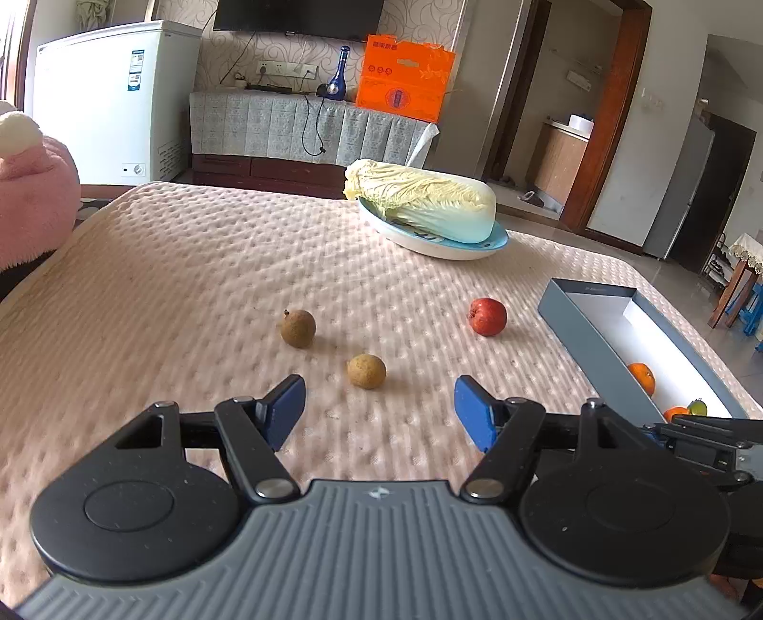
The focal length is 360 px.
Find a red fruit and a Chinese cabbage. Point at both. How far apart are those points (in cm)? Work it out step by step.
Red fruit: pixel (487, 316), depth ≈ 29.6 cm
Chinese cabbage: pixel (425, 198), depth ≈ 41.6 cm
Difference across the image ≈ 14.1 cm
Depth difference = 41.6 - 29.6 = 12.0 cm
Total distance = √(difference across the image² + depth difference²) = √(14.1² + 12.0²) = 18.5 cm
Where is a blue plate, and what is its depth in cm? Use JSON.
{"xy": [429, 246], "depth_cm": 38.3}
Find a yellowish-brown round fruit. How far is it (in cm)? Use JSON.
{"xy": [366, 371], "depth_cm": 22.5}
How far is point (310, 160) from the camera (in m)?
1.616
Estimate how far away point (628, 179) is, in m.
2.243
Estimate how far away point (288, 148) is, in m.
1.572
